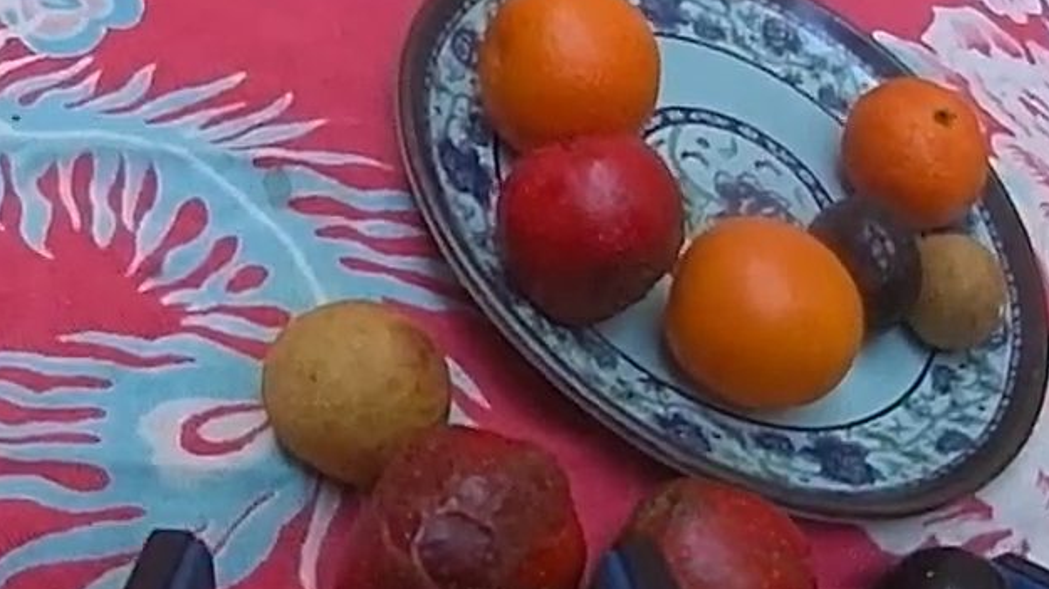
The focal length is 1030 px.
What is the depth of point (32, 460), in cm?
14.0
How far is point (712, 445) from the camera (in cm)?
16.0
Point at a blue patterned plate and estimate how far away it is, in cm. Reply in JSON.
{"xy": [769, 69], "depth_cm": 23.5}
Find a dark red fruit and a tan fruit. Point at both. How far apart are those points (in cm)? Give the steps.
Dark red fruit: at (460, 569), depth ≈ 11.9 cm
Tan fruit: at (349, 380), depth ≈ 13.7 cm
Difference across the image ≈ 2.5 cm
Depth difference = 13.7 − 11.9 = 1.8 cm
Straight-line distance = √(difference across the image² + depth difference²) = √(2.5² + 1.8²) = 3.1 cm
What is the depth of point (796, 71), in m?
0.236
